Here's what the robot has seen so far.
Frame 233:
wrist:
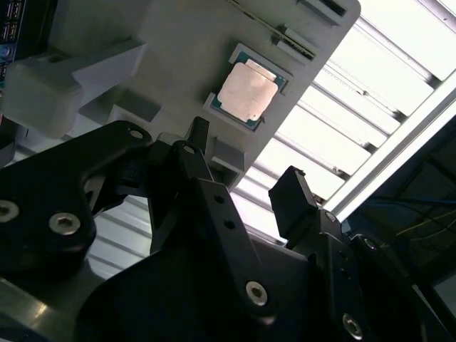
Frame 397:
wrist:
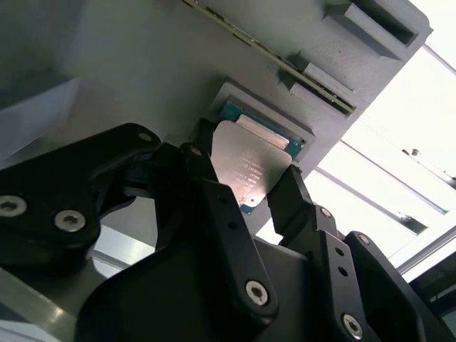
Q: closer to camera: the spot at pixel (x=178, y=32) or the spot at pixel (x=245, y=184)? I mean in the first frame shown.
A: The spot at pixel (x=178, y=32)
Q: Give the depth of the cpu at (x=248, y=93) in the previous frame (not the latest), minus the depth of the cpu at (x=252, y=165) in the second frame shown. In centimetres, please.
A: 10.4 centimeters
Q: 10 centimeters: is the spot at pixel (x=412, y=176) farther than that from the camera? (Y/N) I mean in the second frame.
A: Y
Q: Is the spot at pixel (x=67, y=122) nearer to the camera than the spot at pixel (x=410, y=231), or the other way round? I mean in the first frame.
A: The spot at pixel (x=67, y=122)
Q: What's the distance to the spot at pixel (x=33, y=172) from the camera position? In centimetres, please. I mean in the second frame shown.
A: Approximately 6.9 centimeters
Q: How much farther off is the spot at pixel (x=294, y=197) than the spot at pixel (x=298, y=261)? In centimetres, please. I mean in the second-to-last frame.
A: Approximately 4.7 centimeters
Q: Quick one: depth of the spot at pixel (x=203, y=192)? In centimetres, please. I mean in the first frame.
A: Approximately 8.5 centimeters
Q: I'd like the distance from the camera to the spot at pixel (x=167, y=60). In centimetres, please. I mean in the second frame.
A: Approximately 14.5 centimeters
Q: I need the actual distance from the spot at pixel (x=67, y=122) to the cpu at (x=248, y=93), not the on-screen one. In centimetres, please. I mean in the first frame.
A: Approximately 15.1 centimeters
